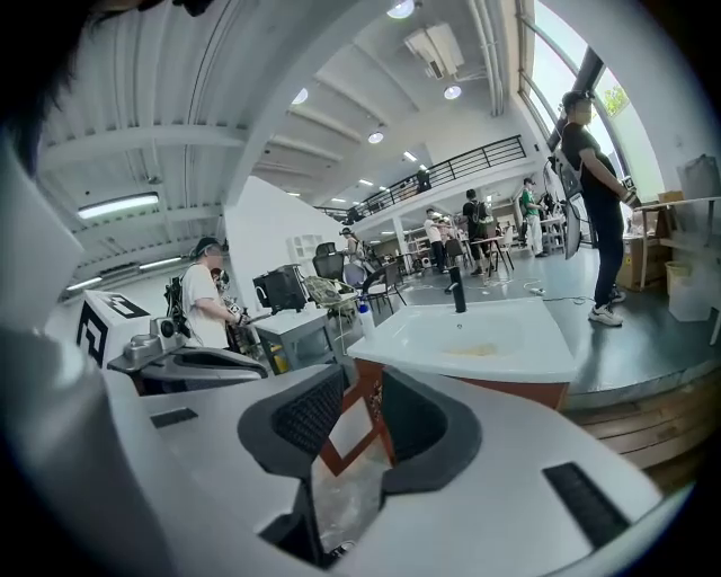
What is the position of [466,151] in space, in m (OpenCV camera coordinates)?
(3.435, -4.303, 4.226)

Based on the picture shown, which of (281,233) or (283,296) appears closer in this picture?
(283,296)

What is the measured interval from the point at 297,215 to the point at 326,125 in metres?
3.364

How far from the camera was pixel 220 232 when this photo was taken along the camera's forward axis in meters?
3.363

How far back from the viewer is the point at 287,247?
3930mm

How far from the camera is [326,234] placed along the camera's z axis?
5.033 metres

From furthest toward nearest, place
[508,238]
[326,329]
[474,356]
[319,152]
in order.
[319,152] → [508,238] → [326,329] → [474,356]

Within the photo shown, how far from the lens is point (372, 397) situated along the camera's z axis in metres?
0.542

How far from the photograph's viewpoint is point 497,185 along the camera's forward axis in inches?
167.27

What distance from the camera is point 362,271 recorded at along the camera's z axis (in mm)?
2988

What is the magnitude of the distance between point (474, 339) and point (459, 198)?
6418mm

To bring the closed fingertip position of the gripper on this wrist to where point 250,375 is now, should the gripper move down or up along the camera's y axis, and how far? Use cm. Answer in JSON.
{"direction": "down", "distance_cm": 2.2}

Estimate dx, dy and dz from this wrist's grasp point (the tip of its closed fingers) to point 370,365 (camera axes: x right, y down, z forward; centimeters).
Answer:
(3.4, 20.6, 40.0)

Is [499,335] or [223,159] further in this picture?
[223,159]

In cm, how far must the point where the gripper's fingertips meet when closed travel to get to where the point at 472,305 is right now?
66.6

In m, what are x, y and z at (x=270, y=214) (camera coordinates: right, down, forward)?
(-2.141, -1.628, 3.614)

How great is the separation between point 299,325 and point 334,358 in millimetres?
428

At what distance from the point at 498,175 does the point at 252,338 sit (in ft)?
24.357

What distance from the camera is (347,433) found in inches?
17.66

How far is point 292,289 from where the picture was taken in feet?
9.014

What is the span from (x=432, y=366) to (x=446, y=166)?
6723mm

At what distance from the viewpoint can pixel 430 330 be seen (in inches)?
24.54

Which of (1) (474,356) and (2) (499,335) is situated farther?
(2) (499,335)

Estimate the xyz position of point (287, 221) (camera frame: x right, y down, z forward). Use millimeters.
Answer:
(-1888, -1591, 4049)

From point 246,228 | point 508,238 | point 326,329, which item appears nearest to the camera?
point 326,329

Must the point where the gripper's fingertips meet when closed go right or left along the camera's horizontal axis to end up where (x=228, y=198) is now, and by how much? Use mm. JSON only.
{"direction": "left", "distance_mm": 2134}

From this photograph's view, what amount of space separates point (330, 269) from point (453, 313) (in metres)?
1.874
